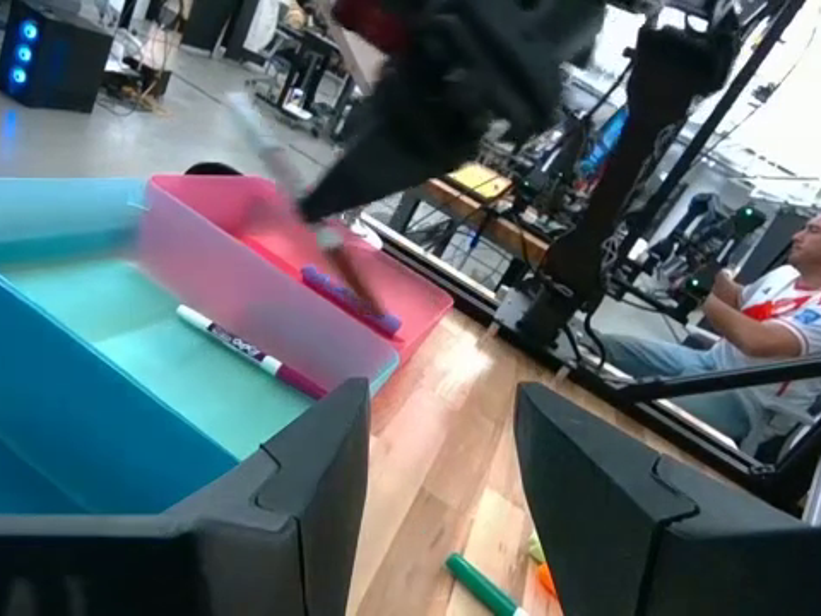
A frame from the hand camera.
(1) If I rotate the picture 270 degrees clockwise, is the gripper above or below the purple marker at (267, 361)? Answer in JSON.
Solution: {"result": "above"}
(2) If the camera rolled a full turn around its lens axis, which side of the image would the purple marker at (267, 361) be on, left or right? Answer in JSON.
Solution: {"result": "left"}
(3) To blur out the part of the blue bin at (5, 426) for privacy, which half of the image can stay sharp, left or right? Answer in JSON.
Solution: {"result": "right"}
